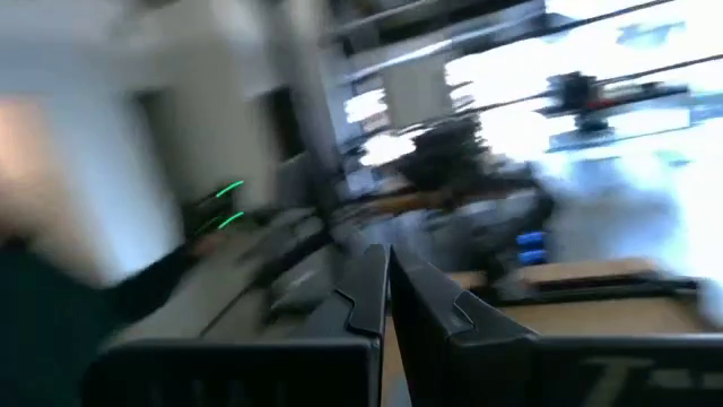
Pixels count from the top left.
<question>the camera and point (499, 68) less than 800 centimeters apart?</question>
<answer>Yep.</answer>
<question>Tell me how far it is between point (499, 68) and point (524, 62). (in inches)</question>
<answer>About 10.1 inches.</answer>
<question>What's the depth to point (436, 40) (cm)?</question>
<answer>About 408.0 centimeters.</answer>
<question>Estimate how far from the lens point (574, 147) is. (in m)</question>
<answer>About 3.828 meters.</answer>
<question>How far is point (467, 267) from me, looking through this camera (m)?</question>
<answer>About 0.882 meters.</answer>
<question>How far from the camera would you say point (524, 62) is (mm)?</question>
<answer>About 3892 millimeters.</answer>
